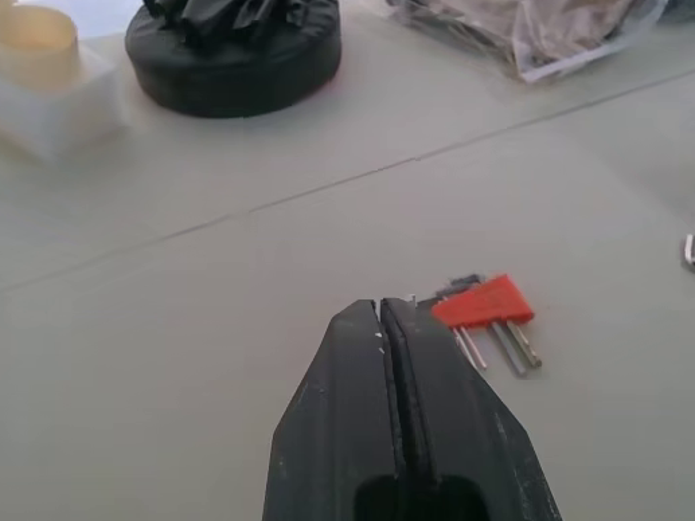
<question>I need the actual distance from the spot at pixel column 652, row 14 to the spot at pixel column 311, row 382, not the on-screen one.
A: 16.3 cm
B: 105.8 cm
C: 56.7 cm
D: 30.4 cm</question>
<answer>C</answer>
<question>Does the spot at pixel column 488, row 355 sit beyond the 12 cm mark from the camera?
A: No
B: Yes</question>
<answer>B</answer>
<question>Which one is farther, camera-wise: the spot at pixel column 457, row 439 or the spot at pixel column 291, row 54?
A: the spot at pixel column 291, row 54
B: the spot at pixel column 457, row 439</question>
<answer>A</answer>
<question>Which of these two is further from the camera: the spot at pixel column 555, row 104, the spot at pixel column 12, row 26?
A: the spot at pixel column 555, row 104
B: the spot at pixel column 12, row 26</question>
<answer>A</answer>
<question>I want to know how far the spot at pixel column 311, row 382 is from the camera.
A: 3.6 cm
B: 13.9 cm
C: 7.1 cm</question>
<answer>C</answer>
